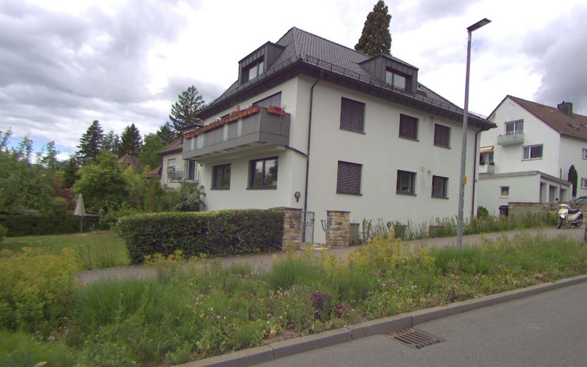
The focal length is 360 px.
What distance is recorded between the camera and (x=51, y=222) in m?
20.2

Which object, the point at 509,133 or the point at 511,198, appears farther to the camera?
the point at 509,133

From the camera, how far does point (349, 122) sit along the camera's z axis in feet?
55.3

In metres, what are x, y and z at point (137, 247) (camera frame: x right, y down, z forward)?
(-3.75, 1.48, 8.50)

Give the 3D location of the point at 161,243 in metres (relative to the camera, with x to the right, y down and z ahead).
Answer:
(-3.31, 1.44, 8.85)

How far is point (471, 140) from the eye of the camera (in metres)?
22.5

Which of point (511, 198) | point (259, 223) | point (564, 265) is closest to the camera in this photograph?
point (564, 265)

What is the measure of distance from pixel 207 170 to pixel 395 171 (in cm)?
1131

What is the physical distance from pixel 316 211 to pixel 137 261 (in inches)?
338

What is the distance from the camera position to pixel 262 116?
14.5m

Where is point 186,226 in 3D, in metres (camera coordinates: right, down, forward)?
(-2.74, 1.07, 9.15)

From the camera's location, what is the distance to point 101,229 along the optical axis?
20.0 meters

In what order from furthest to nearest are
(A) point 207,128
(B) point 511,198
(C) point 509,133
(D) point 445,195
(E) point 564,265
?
(C) point 509,133 → (B) point 511,198 → (D) point 445,195 → (A) point 207,128 → (E) point 564,265

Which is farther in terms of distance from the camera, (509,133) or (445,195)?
(509,133)

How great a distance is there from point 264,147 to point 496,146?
32.6 meters

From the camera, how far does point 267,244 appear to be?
10405 mm

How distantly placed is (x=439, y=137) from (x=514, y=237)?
508 inches

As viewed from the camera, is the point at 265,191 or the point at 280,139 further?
the point at 265,191

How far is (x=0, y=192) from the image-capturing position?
9677 millimetres

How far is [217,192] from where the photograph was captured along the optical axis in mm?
20874

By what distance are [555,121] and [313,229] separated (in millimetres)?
32682

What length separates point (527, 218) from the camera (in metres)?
17.6

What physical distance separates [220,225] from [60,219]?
52.2ft
